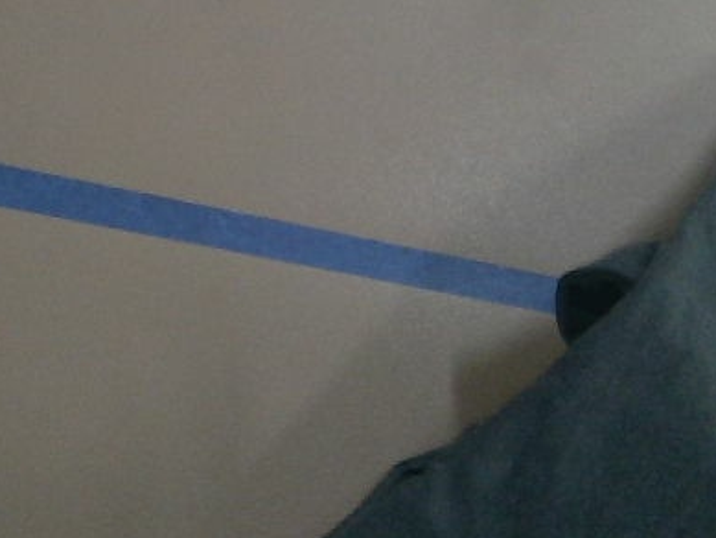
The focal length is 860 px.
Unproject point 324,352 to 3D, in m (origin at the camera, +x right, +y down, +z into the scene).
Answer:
(-0.008, 0.020, 0.205)

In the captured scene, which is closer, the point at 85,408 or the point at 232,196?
the point at 85,408

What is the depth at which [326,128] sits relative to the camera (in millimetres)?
223

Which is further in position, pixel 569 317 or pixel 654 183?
pixel 654 183

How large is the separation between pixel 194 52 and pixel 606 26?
12.9 cm

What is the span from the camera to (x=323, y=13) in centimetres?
23.2

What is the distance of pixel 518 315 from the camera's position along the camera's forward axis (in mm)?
223

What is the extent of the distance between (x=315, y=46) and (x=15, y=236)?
93 mm

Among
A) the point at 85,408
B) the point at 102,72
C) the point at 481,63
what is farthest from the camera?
the point at 481,63

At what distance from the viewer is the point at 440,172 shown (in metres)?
0.230

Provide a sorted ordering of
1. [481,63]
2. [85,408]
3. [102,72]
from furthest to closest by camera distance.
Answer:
1. [481,63]
2. [102,72]
3. [85,408]

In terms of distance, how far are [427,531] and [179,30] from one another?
0.137m

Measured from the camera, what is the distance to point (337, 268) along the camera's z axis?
0.696 feet

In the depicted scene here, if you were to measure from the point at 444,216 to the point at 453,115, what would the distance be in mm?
31

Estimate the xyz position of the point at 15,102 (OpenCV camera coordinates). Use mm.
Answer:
(-82, -40, 198)

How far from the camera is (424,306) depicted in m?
0.216

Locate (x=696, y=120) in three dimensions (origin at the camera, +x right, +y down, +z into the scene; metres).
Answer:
(0.101, -0.044, 0.263)

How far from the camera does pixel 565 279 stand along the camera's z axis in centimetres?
23.0

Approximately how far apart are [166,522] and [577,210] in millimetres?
135

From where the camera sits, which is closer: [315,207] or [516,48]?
[315,207]

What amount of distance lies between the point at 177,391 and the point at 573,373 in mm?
98

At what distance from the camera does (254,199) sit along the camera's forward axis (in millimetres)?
210

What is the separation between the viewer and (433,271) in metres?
0.220
